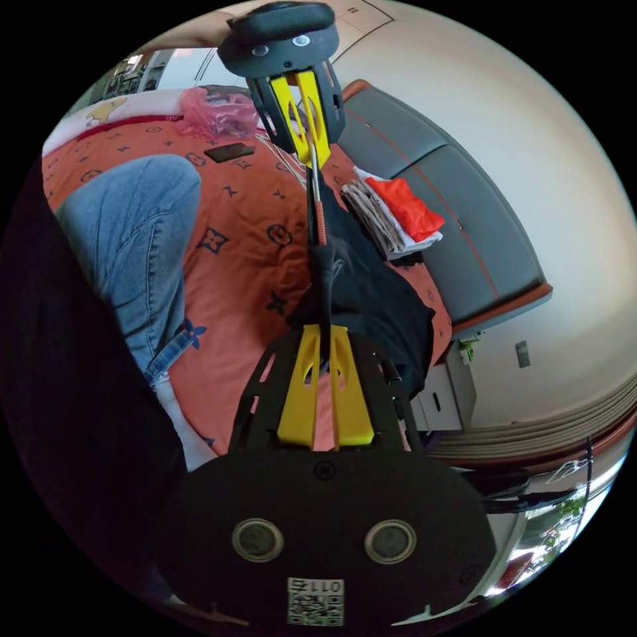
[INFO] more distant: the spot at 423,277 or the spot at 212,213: The spot at 423,277
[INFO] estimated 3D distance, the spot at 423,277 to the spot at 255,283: 32 in
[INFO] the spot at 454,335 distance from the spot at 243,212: 44 in
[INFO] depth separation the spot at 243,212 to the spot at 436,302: 17 in
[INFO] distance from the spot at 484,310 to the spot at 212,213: 46 in
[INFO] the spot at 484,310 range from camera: 29 in
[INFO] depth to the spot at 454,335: 35 in
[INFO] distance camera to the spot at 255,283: 13 in
